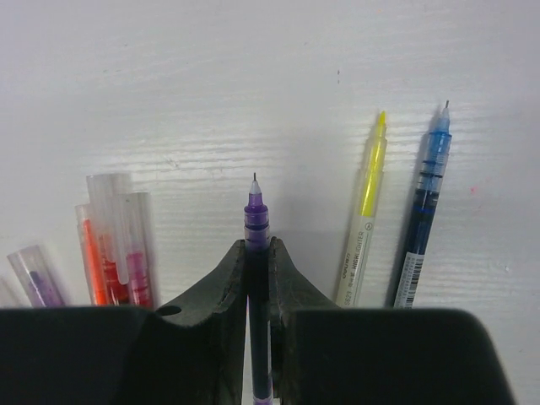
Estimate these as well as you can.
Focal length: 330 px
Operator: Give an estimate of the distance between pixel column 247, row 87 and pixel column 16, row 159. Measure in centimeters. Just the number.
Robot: 13.1
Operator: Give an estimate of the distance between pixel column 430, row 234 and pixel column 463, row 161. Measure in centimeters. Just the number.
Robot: 3.5
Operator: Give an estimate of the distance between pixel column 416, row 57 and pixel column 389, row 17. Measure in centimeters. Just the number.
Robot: 2.1
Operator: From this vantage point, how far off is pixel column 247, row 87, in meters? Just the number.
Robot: 0.155
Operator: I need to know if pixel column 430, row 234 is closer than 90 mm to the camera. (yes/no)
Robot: No
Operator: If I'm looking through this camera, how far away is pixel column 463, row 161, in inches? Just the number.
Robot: 5.7
